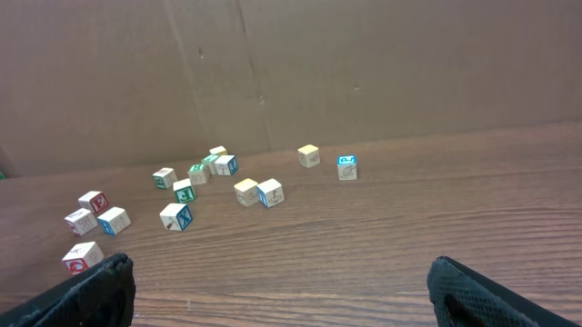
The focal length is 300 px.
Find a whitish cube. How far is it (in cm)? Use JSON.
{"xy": [271, 196], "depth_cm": 45.2}
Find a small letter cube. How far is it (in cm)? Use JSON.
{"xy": [245, 189], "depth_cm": 46.4}
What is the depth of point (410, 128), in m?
0.592
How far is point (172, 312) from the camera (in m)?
0.311
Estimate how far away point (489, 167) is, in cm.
44.7
